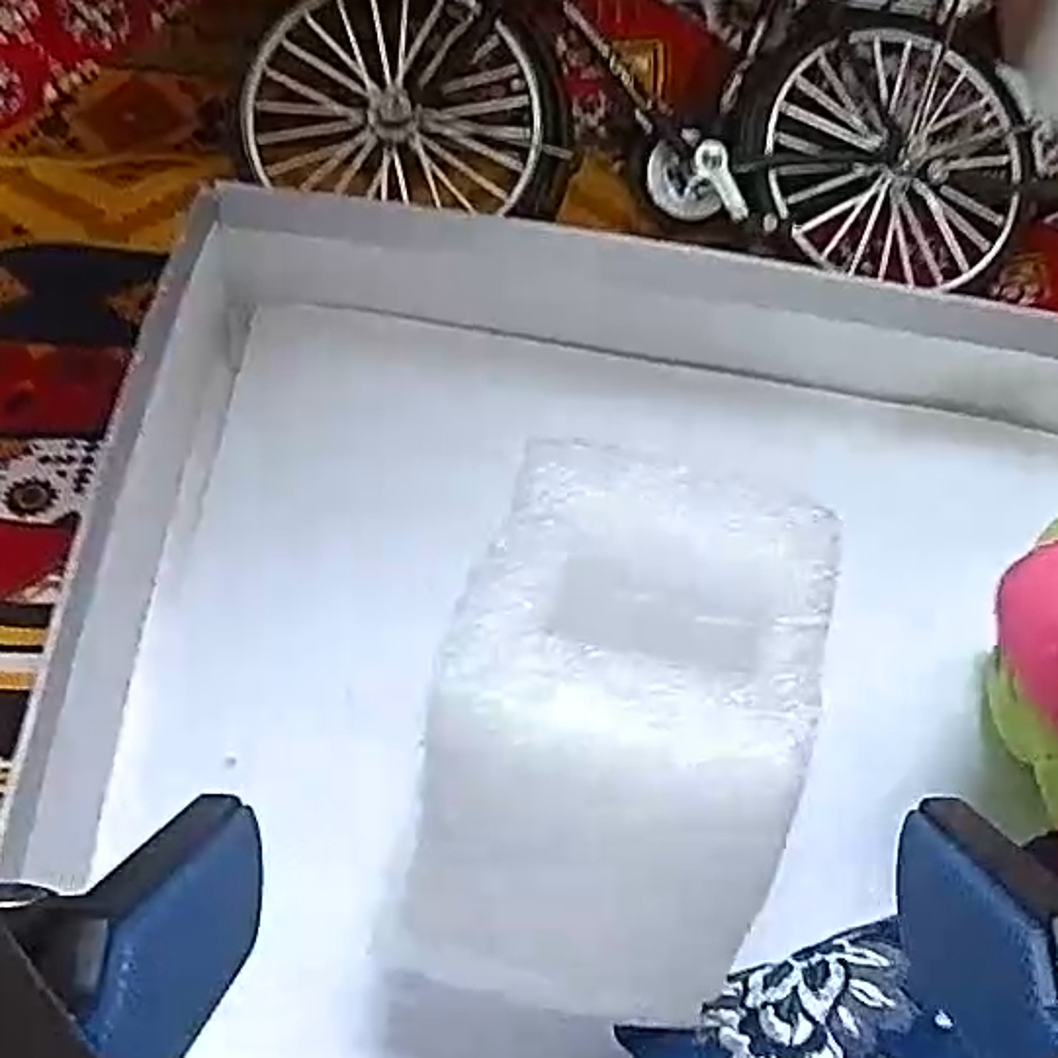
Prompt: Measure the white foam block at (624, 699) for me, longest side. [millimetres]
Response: 77

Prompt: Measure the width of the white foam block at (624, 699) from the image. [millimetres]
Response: 47

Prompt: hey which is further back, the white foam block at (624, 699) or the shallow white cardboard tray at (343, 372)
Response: shallow white cardboard tray

